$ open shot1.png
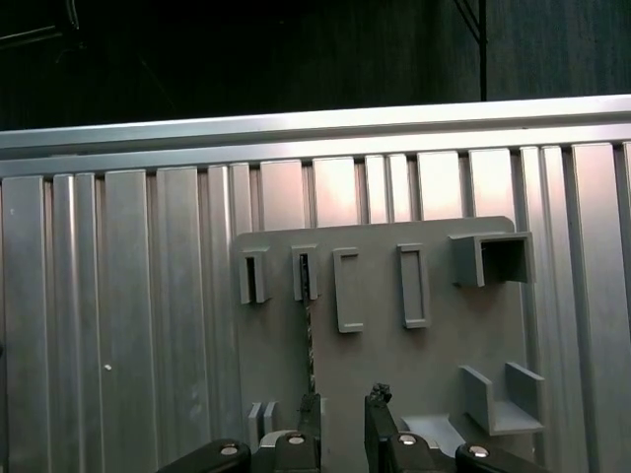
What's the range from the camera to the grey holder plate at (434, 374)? 28.4 centimetres
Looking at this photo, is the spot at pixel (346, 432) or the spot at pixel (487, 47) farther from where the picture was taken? the spot at pixel (487, 47)
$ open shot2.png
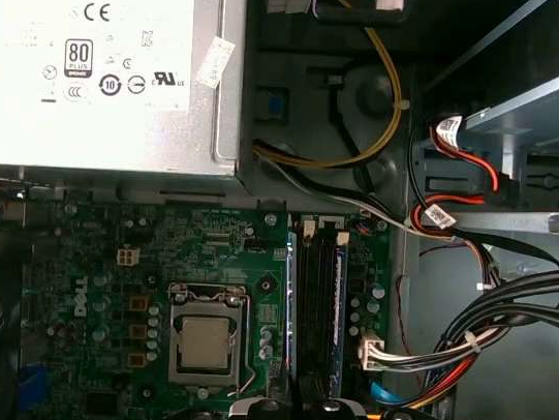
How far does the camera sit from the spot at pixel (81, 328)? 26.3 centimetres
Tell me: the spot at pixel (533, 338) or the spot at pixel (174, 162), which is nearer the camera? the spot at pixel (174, 162)
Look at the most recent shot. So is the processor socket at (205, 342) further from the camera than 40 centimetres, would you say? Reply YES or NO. NO
